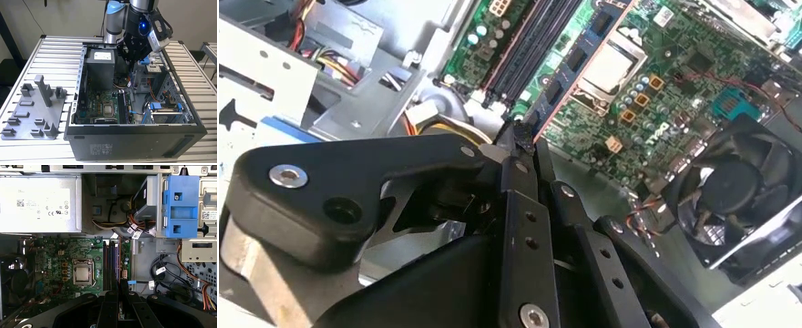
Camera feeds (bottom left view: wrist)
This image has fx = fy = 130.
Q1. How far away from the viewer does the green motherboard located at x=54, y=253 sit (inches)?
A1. 13.2

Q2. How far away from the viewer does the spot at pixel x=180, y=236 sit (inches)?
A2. 7.1

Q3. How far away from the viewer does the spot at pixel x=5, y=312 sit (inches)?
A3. 8.1

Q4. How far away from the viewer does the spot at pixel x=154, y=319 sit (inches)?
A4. 3.0

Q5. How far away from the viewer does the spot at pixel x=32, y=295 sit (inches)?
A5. 11.1

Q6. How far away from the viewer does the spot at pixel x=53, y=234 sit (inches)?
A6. 13.4

